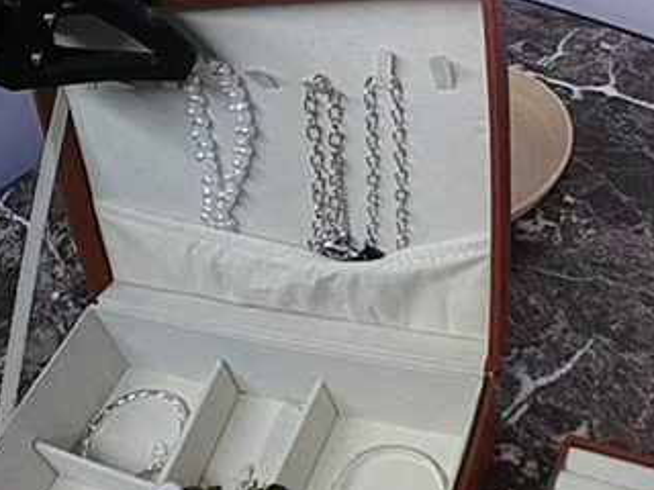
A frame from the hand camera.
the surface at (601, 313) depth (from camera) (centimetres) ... 38
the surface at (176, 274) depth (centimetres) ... 37
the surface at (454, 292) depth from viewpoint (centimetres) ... 30
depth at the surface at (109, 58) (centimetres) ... 27
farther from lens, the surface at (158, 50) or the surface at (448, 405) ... surface at (448, 405)
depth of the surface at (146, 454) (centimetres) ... 37
